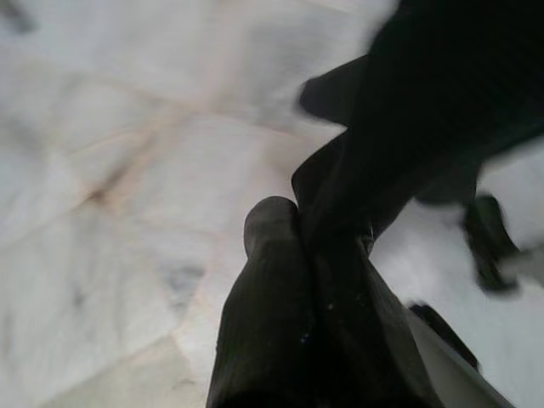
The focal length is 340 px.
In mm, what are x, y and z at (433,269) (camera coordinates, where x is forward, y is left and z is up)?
(627, -292, -115)

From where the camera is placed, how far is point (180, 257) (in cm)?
65.7

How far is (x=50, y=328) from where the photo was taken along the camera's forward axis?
27.17 inches

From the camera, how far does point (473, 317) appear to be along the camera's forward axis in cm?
62.6

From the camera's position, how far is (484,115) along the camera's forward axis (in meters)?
0.081

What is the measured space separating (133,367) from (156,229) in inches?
11.02

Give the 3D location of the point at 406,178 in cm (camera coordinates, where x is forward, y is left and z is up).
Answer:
(10.9, -4.2, 0.9)

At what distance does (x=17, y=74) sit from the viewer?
2.690ft

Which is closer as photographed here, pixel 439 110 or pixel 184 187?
pixel 439 110

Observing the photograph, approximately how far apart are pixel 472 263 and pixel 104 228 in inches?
27.48

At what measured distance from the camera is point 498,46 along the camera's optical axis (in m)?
0.070

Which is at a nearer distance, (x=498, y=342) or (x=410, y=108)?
(x=410, y=108)

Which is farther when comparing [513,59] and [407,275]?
[407,275]

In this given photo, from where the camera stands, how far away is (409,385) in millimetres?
85

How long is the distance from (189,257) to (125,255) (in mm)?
129

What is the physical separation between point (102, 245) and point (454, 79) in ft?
2.318

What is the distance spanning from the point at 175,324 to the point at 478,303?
56.9 cm

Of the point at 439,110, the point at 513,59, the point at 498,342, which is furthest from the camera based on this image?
the point at 498,342

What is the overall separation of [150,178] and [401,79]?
62.2cm

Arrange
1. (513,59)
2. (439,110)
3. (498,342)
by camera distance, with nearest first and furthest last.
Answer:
(513,59), (439,110), (498,342)

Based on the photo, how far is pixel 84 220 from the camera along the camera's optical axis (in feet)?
2.206

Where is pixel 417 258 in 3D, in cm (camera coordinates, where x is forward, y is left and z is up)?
(62.7, -26.3, -9.6)

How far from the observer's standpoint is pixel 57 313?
687mm
